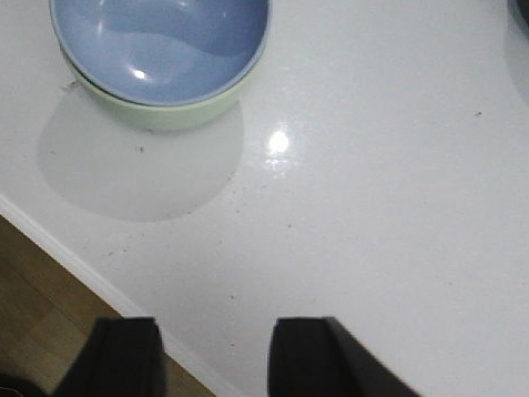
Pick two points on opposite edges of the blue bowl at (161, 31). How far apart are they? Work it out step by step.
True size ≈ 12.8 cm
Opposite edges: (56, 32), (265, 32)
Size in pixels = 265 - 56 = 209 px
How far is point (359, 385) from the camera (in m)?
0.09
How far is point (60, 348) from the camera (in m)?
1.10
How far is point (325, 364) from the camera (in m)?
0.10
